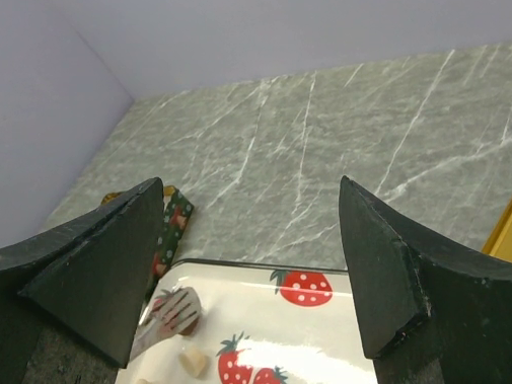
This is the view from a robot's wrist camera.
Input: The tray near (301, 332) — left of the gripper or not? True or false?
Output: False.
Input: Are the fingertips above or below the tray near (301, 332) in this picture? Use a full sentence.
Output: The fingertips appear above the tray near (301, 332) in the picture.
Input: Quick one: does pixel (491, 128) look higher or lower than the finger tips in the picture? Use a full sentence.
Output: Pixel (491, 128) is higher in the picture.
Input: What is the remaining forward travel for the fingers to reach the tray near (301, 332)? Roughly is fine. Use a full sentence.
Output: Along the tool axis, the tray near (301, 332) sits beyond the tool tip by 33 millimetres.
